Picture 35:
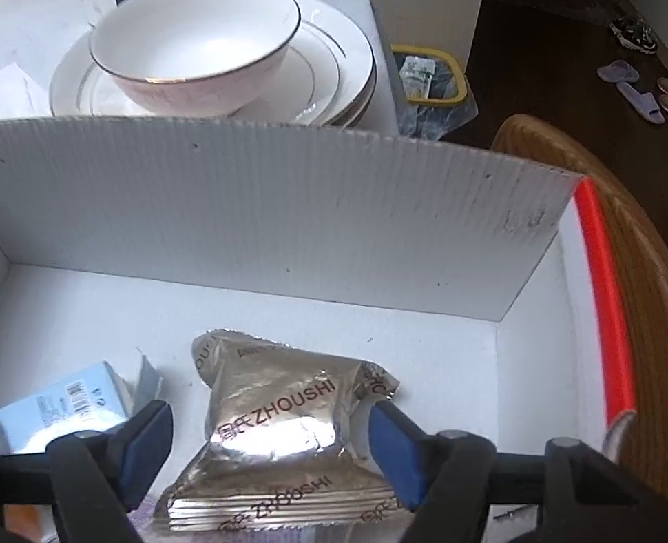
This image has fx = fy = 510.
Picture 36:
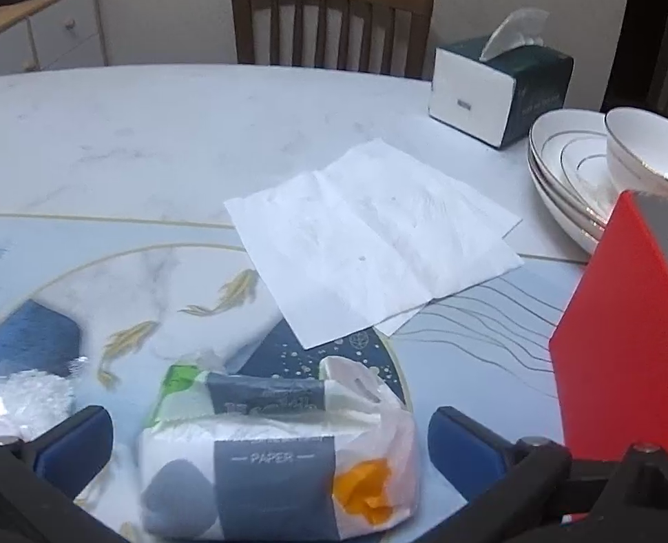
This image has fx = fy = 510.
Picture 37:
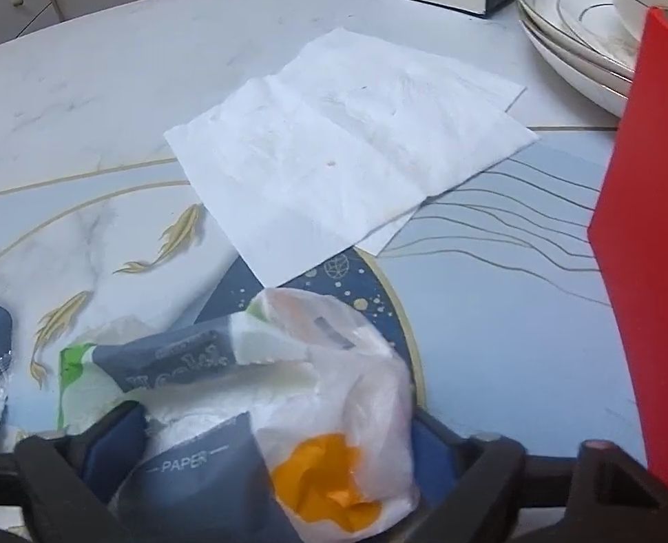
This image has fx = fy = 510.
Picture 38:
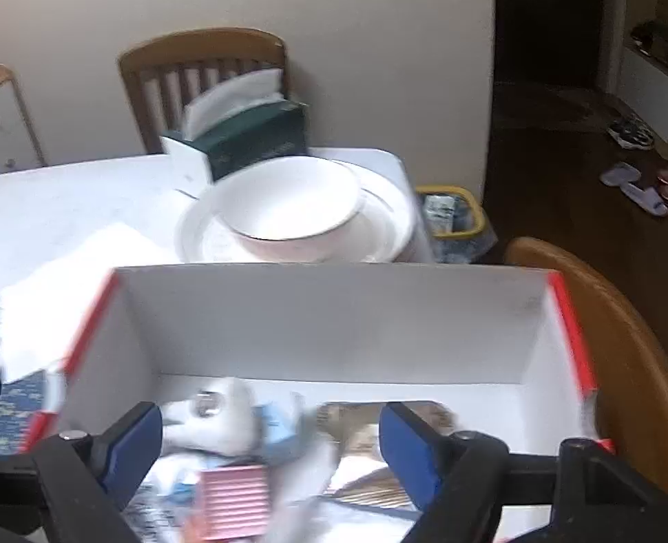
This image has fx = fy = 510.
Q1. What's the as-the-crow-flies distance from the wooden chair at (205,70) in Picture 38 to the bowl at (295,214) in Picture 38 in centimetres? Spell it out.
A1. ninety-five centimetres

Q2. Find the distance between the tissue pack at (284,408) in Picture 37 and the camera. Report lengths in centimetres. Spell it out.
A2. twelve centimetres

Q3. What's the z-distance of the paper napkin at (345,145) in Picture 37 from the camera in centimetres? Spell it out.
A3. twenty-six centimetres

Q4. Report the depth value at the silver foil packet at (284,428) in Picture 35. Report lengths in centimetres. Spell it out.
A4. seventeen centimetres

